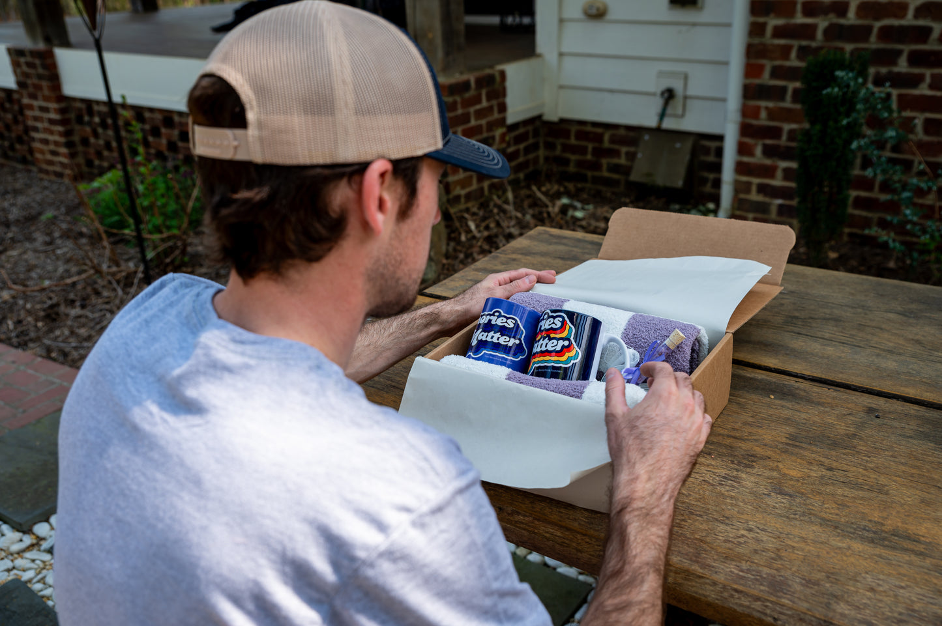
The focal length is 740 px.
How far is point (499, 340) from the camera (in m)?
1.257
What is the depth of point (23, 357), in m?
3.283
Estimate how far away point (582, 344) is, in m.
1.205
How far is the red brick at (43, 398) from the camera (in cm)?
293.4
